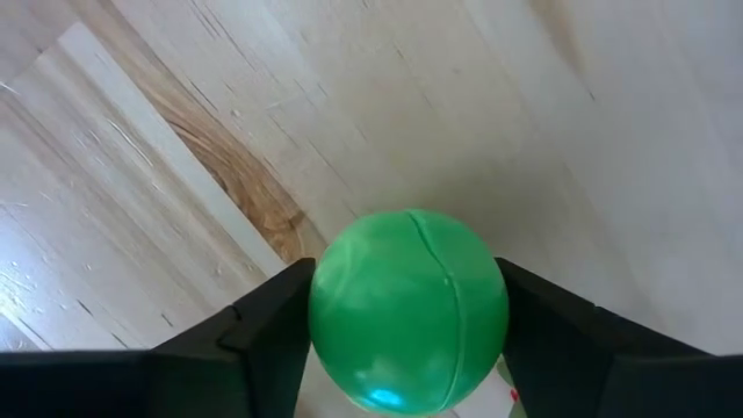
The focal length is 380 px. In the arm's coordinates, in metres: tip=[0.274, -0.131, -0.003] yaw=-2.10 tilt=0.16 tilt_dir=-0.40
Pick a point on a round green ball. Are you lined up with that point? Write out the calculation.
Round green ball: at (409, 297)
Where the gripper would land: (408, 277)
Offset right in the picture ≈ -0.002 m
Offset up in the picture ≈ 0.008 m (as if seen from straight overhead; perspective puts the point's pixel below the landing spot)
Picture right, in the arm's axes = (cos(yaw), sin(yaw)) = (cos(-2.10), sin(-2.10)) = (-0.505, -0.863)
Picture up, in the arm's axes = (-sin(yaw), cos(yaw)) = (0.863, -0.505)
Move = offset right × picture right + offset up × picture up = -0.002 × (-0.505, -0.863) + 0.008 × (0.863, -0.505) = (0.008, -0.002) m
Goal = tip + move = (0.274, -0.131) + (0.008, -0.002) = (0.282, -0.133) m
Distance to move = √(0.008² + (-0.002)²) = 0.008 m
Lined up (within 0.02 m)? 0.008 < 0.02, so yes
